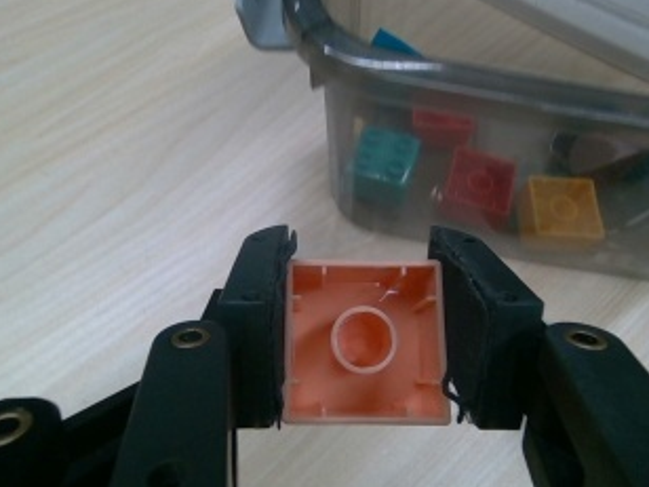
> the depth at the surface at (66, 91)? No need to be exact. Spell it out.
two hundred seventy-five millimetres
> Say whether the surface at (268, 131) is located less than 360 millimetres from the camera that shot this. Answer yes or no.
yes
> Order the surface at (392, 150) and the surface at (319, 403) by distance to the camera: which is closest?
the surface at (319, 403)
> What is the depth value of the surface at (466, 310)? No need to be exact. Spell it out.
eighty-three millimetres
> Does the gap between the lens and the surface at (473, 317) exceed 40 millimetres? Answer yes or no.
yes
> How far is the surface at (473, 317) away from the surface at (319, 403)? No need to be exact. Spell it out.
thirty-two millimetres
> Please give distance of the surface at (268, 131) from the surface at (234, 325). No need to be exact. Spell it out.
two hundred nine millimetres
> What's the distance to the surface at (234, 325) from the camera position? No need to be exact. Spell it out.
seventy-five millimetres
